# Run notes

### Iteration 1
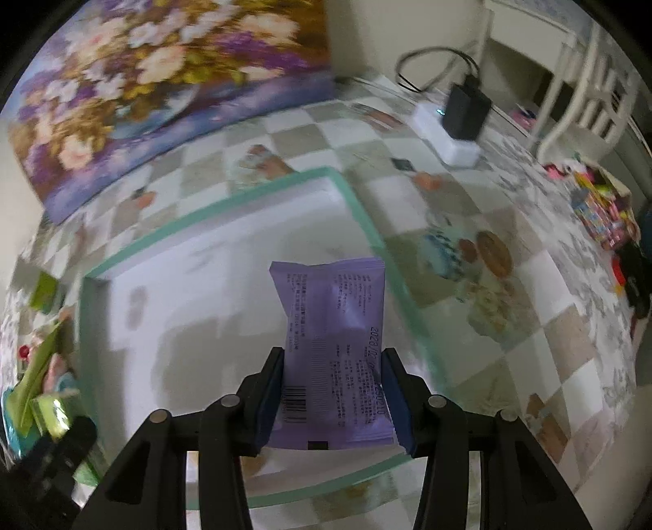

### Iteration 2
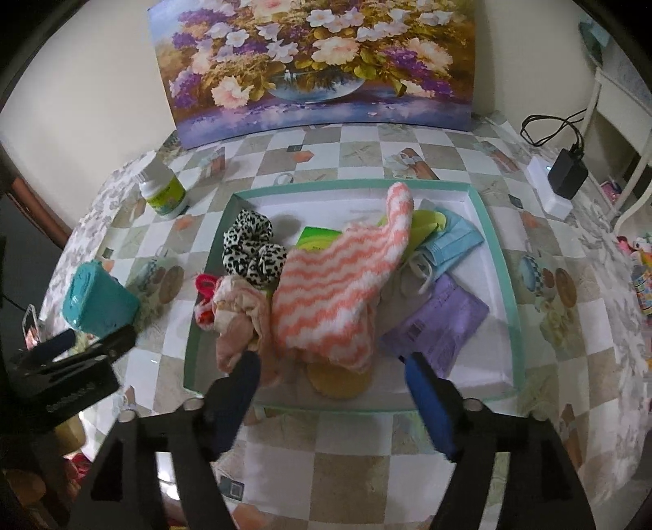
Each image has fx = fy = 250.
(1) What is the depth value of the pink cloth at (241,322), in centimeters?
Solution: The depth is 17.2 centimeters.
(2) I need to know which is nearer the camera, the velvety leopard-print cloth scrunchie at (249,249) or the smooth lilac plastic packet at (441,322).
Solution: That would be the smooth lilac plastic packet.
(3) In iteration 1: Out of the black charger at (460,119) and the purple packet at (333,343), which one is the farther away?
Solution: The black charger is further away.
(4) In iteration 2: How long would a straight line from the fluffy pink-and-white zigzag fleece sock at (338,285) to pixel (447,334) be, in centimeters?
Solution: Just about 10.2 centimeters.
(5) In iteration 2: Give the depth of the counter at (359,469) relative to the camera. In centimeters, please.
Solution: The counter at (359,469) sits about 16.9 centimeters away.
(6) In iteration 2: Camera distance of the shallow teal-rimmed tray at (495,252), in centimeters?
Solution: 21.4 centimeters, roughly.
